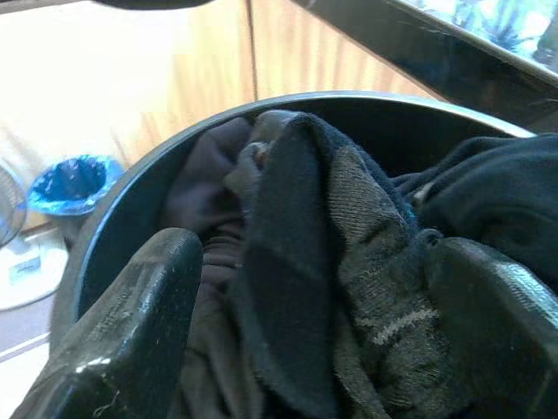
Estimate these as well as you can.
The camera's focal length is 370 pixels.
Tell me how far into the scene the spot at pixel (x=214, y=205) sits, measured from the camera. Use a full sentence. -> In this image, the depth of the spot at pixel (x=214, y=205) is roughly 9.7 inches.
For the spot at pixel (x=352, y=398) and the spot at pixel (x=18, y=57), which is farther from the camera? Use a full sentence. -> Checking the spot at pixel (x=352, y=398) against the spot at pixel (x=18, y=57), the farther from the camera turns out to be the spot at pixel (x=18, y=57).
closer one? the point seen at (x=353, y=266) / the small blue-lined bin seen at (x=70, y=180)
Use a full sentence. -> Between the point seen at (x=353, y=266) and the small blue-lined bin seen at (x=70, y=180), the one that comes first in depth is the point seen at (x=353, y=266).
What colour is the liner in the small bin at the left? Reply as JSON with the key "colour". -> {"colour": "blue"}
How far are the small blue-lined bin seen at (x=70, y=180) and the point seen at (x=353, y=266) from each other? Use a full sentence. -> distance from the small blue-lined bin seen at (x=70, y=180) to the point seen at (x=353, y=266) is roughly 47.3 inches
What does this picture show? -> Two gripper fingers reach over a large round container holding a pile of dark clothes or fabric, with a small lined bin and part of a fan in the background at the left.
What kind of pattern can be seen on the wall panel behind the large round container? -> Wood grain
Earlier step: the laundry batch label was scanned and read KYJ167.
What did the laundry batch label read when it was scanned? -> KYJ167
